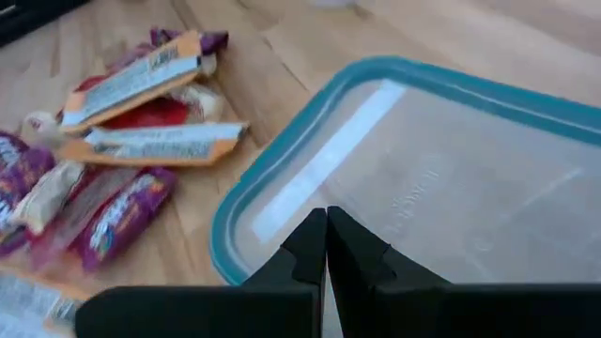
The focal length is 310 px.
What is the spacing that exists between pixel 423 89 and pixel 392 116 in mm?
31

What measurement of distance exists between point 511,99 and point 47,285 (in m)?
0.314

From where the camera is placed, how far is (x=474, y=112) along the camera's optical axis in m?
0.186

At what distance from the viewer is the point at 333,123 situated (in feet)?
0.694

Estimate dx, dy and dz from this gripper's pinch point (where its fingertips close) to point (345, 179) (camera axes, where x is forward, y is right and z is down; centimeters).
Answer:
(7.6, 1.9, -1.3)

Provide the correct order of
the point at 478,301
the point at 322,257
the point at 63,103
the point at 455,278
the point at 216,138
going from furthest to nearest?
the point at 63,103, the point at 216,138, the point at 455,278, the point at 322,257, the point at 478,301

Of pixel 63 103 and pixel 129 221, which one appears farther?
pixel 63 103

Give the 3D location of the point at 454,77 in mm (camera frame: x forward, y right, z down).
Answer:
(199, 104, -61)

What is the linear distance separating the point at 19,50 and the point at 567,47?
64.3cm

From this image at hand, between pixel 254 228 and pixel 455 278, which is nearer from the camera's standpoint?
pixel 455 278

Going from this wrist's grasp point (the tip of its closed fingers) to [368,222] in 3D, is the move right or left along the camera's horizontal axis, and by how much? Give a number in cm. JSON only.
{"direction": "right", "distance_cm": 2.9}

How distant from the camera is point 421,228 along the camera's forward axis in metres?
0.157

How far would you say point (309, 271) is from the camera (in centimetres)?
6.2

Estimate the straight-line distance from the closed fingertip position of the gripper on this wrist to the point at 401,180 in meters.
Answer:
0.083

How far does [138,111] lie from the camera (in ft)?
0.883

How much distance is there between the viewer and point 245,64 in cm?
27.9

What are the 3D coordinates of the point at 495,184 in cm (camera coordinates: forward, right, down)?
(15.8, 10.4, 0.7)

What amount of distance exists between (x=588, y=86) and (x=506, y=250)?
116mm

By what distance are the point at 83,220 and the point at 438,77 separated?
25.9 centimetres

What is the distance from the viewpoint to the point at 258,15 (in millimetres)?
321

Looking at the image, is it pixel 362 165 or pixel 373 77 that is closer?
pixel 362 165

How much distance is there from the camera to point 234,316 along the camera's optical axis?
35mm

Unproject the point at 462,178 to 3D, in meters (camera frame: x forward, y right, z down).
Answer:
(0.165, 0.090, 0.005)

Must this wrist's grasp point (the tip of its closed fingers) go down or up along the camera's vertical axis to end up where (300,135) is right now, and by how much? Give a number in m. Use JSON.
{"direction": "up", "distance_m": 0.043}

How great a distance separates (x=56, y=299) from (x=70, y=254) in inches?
1.18

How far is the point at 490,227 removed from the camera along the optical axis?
0.148 m

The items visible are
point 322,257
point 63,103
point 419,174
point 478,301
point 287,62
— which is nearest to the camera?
point 478,301
